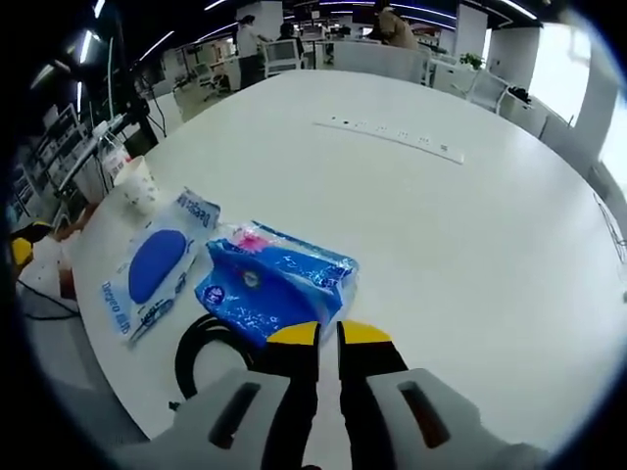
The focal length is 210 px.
I need to know which of the point at column 297, row 52 and the blue tissue pack at column 274, row 284 is farther from the camera.

the point at column 297, row 52

In this photo, does the long white strip at column 387, row 132 lie less than 0.22 m from the point the shot was taken from?

no

Say the depth of the point at column 208, row 271.

approximately 0.196 m

Tell me the distance from the viewpoint to the point at column 484, row 147.

approximately 0.341 m

